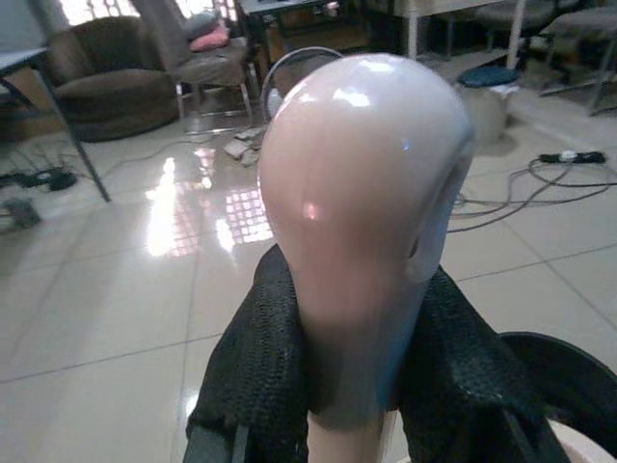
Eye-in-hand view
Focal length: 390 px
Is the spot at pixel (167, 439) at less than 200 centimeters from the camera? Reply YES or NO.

YES

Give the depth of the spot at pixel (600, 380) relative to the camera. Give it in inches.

22.3 inches from the camera.

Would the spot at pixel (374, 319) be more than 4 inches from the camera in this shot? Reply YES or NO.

NO

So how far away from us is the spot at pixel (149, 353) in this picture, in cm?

Looks like 99.1 centimeters.

